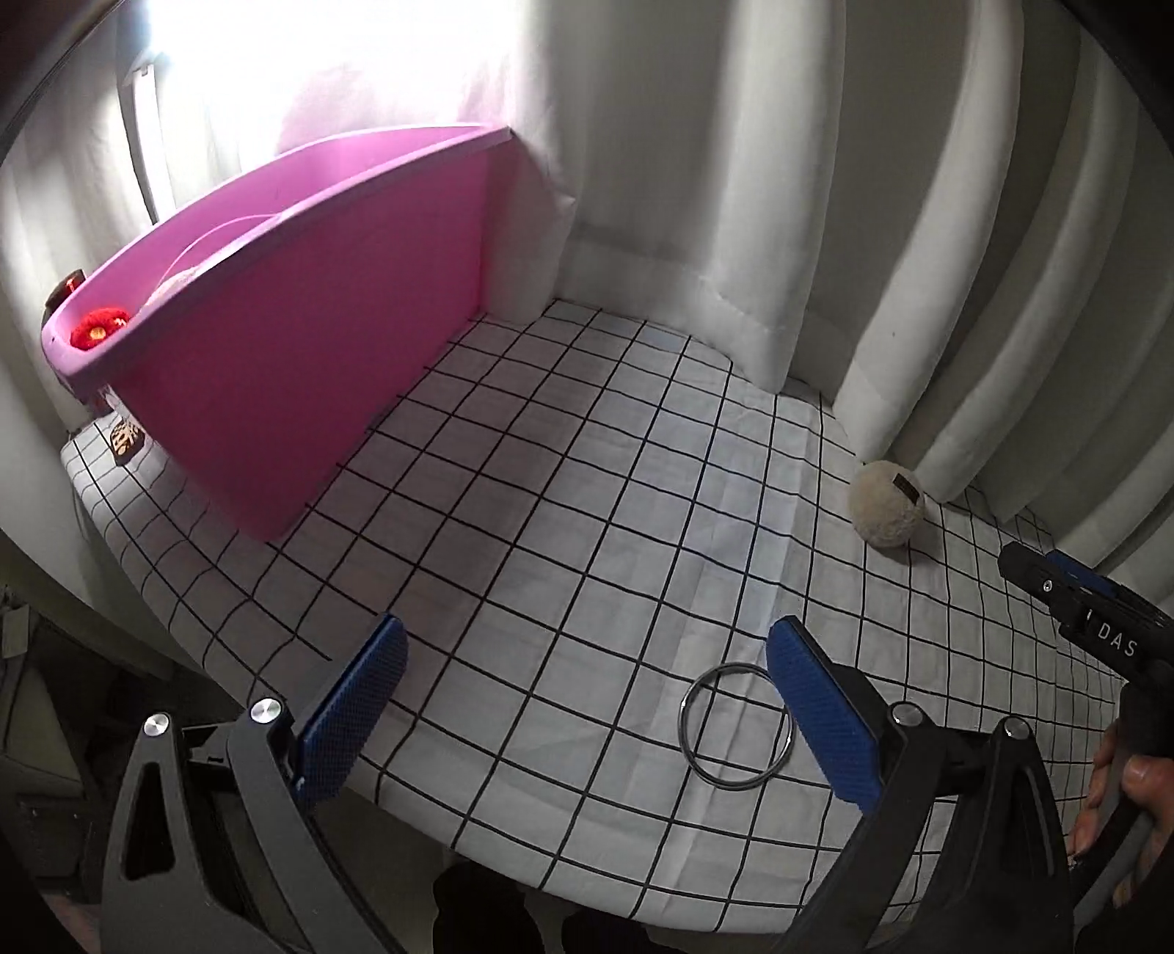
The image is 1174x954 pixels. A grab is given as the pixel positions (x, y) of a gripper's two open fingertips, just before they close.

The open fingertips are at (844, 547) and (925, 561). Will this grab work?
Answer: No

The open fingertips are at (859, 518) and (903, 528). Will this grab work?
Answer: No

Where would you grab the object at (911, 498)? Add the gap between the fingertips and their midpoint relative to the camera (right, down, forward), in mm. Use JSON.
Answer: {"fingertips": [[839, 514], [919, 531]], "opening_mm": 85, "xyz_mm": [226, 25, 293]}

